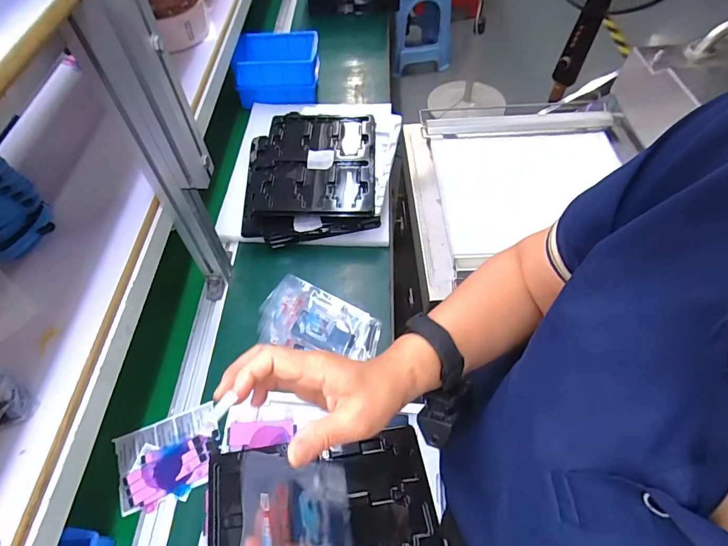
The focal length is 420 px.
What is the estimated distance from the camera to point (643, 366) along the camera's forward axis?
0.773 ft

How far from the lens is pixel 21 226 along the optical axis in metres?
0.49

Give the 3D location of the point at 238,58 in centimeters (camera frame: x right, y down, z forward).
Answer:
(-28.6, -48.3, 91.9)

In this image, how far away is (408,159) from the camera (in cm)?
103.6

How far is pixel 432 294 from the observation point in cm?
78.0

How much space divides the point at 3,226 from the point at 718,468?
665 millimetres

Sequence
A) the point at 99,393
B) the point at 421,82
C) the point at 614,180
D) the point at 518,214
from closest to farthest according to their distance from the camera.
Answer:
the point at 614,180
the point at 99,393
the point at 518,214
the point at 421,82

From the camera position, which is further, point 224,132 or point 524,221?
point 524,221

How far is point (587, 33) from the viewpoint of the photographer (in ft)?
4.39

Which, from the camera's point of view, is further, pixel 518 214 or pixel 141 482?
pixel 518 214

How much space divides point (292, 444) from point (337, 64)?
105.6 centimetres

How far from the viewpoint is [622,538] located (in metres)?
0.22

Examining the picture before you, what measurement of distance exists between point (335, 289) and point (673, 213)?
1.845 ft

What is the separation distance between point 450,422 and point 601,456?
14.5 cm

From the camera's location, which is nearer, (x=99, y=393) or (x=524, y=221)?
(x=99, y=393)

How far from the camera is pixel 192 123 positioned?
48.4cm

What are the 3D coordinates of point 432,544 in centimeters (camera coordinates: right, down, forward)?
(7.5, 31.0, 48.9)

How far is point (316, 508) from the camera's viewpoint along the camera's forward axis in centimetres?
34.7

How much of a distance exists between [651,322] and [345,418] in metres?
0.19

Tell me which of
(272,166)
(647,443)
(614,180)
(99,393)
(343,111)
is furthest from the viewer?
(343,111)

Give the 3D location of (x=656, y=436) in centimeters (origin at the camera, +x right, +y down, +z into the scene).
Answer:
(14.0, 7.9, 21.9)

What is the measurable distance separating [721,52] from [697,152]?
889 mm

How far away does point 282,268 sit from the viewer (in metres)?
0.80
